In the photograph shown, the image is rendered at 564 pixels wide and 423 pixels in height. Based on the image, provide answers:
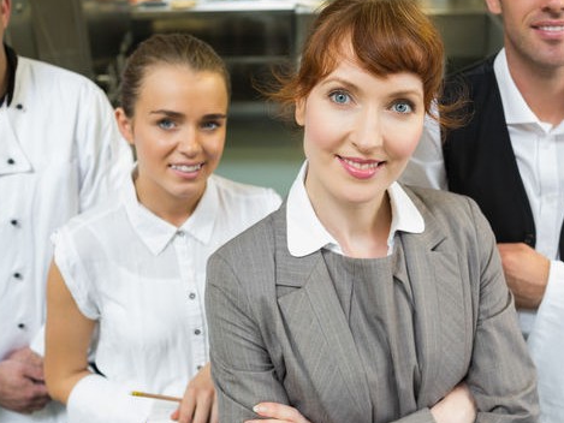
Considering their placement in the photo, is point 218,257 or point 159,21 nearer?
point 218,257

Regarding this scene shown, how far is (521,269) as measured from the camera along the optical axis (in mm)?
1208

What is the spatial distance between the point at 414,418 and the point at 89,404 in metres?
0.62

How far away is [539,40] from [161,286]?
76 cm

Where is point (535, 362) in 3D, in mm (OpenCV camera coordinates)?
(428, 254, 1257)

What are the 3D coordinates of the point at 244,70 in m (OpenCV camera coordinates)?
(-0.21, -0.79, 4.23)

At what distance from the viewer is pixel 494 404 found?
1027 mm

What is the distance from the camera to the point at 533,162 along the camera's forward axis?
4.14 feet

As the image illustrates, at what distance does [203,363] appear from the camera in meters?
1.37

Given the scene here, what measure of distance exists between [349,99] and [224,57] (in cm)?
330

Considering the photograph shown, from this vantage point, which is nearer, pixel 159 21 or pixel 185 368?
pixel 185 368

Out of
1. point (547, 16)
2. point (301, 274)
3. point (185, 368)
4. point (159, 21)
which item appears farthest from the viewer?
point (159, 21)

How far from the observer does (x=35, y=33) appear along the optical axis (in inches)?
113

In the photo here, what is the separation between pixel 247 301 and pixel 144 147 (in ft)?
1.46

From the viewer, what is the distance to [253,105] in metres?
4.32

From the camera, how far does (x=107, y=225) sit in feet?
4.37

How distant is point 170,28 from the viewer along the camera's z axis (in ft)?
13.0

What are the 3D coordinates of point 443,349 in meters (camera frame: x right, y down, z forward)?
(0.22, 0.18, 1.00)

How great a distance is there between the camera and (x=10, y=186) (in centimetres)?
167

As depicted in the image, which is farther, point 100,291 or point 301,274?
point 100,291

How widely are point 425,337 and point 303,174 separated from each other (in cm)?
27

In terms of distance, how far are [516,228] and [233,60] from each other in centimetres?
307

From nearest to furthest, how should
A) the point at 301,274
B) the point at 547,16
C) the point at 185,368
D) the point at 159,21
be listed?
the point at 301,274, the point at 547,16, the point at 185,368, the point at 159,21
